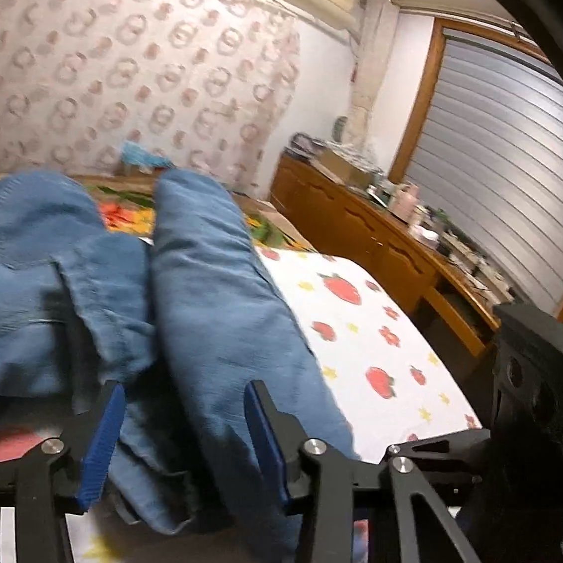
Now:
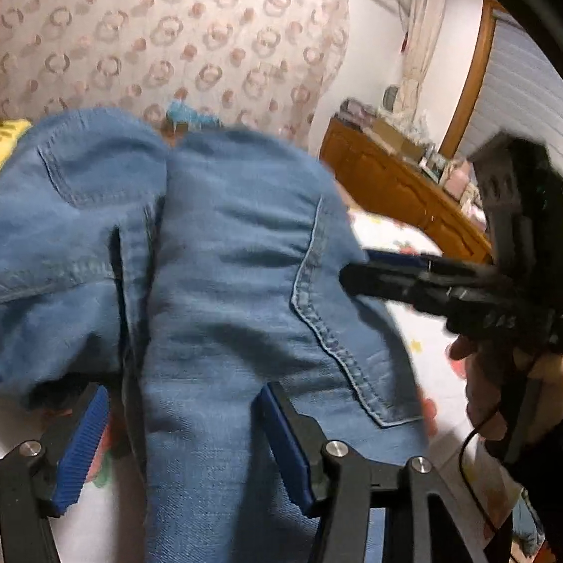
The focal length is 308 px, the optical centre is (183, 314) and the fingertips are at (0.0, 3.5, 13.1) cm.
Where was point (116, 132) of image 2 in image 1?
[48, 199]
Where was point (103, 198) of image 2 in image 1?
[36, 260]
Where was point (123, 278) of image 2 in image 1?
[51, 322]
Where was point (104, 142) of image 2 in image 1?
[37, 209]
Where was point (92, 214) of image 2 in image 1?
[22, 277]
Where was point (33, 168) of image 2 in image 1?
out of view
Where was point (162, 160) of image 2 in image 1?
[90, 222]
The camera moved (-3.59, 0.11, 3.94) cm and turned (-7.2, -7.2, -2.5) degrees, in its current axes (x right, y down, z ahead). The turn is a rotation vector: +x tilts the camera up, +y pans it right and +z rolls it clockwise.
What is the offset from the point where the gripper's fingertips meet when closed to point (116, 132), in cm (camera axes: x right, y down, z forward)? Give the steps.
Same point in image 1: (48, 199)
Lens distortion: too large to triangulate
Estimated depth ≈ 23.5 cm
Right of the camera ≈ -6.0 cm
Down from the camera ≈ -16.3 cm
Offset = (right, down, depth) − fingertips = (-6.0, -16.3, 23.5) − (0.0, 3.5, 13.1) = (-6.0, -19.8, 10.4) cm
Between the fingers? no
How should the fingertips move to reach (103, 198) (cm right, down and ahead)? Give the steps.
Same point in image 1: (36, 260)
Lens distortion: too large to triangulate
Estimated depth ≈ 19.3 cm
Right of the camera ≈ -5.4 cm
Down from the camera ≈ -7.9 cm
Offset = (right, down, depth) − fingertips = (-5.4, -7.9, 19.3) − (0.0, 3.5, 13.1) = (-5.4, -11.4, 6.2) cm
Between the fingers? no
